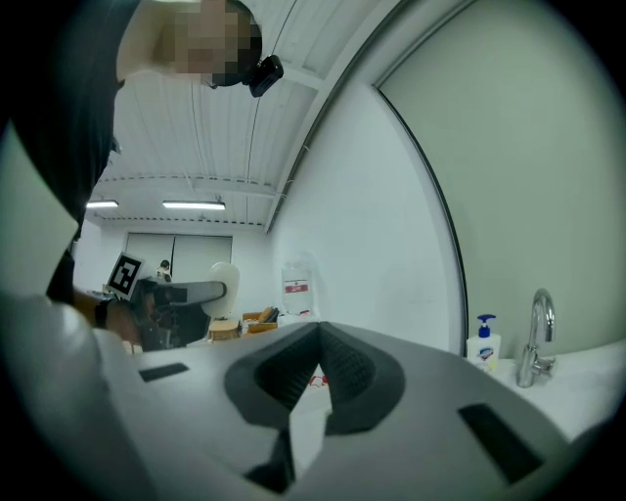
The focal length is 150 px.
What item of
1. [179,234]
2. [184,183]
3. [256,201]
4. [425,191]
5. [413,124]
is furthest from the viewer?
[179,234]

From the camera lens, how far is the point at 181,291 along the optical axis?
0.509 feet

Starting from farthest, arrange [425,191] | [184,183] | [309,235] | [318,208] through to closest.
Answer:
[184,183] > [309,235] > [318,208] > [425,191]

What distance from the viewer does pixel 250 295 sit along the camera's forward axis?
3846mm

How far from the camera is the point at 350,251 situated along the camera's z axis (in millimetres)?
877

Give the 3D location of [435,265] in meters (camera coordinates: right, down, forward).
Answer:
(0.411, 0.059, 0.427)

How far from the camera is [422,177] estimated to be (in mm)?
508

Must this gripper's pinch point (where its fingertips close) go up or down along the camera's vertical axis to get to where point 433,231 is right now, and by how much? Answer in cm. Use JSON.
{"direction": "up", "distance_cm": 11.4}

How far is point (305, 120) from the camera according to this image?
1259 mm

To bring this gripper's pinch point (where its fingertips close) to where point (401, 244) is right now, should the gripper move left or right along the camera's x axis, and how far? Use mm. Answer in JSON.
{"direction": "right", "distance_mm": 359}

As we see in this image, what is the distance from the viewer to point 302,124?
51.36 inches

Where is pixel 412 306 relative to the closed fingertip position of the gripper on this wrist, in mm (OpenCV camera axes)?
(379, 173, 388)

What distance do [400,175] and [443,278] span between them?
455mm

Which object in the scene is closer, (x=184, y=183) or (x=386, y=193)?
(x=386, y=193)

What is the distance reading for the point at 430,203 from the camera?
18.71 inches

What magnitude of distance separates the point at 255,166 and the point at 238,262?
111.57 inches

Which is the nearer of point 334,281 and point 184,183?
point 334,281

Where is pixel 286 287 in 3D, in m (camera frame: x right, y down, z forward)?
(-0.264, 0.336, 1.247)

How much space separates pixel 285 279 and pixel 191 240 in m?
4.366

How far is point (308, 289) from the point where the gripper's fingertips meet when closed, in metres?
1.228

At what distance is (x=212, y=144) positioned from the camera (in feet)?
5.034

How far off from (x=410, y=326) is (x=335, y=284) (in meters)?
0.573

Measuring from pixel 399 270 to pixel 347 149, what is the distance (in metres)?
0.887

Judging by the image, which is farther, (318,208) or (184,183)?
(184,183)

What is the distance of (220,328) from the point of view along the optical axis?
217.0 cm

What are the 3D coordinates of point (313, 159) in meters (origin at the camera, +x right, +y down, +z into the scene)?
(-0.033, -1.009, 1.513)

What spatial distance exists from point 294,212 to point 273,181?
3.234ft
